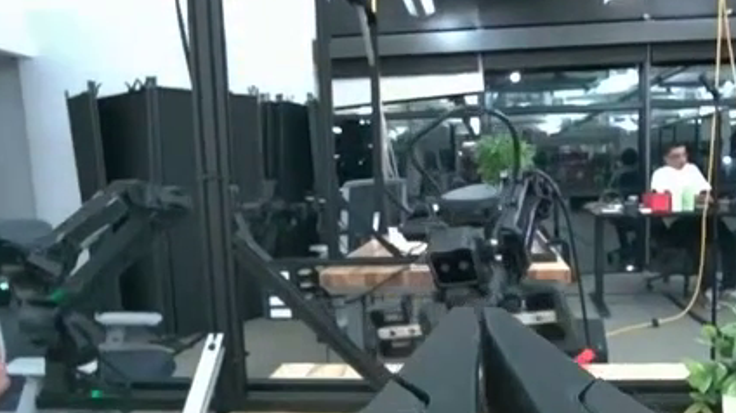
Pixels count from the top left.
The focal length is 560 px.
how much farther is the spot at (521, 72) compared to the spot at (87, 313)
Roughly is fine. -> Around 11ft, I think.
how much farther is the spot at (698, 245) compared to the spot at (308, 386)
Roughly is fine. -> Around 9ft, I think.
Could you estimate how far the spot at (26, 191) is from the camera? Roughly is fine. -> It's about 13ft away.
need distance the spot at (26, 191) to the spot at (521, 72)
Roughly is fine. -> 11ft or so.
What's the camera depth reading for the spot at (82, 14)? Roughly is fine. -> Around 13ft.
